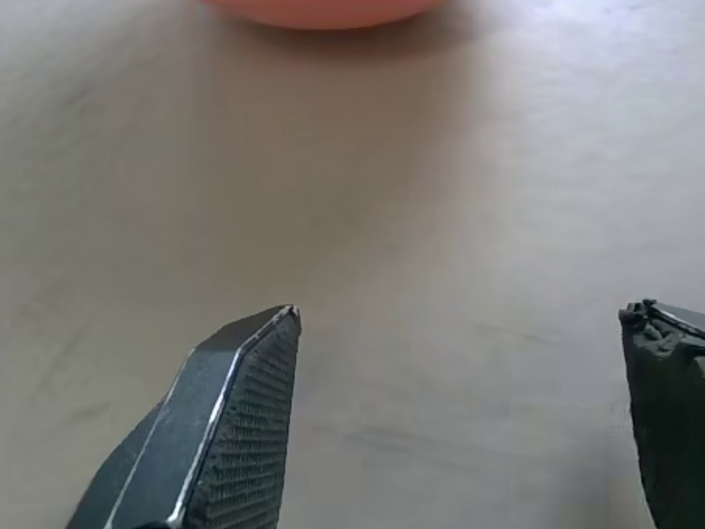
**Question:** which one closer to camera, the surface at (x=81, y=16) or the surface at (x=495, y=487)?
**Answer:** surface at (x=495, y=487)

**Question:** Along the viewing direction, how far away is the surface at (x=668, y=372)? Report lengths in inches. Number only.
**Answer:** 3.1

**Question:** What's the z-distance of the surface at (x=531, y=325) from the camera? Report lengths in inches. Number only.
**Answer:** 4.5

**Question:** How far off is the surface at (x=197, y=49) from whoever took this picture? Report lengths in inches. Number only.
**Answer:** 6.8

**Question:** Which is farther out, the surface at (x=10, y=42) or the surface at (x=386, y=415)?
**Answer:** surface at (x=10, y=42)

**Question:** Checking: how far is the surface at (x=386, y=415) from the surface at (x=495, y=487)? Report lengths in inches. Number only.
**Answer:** 0.8

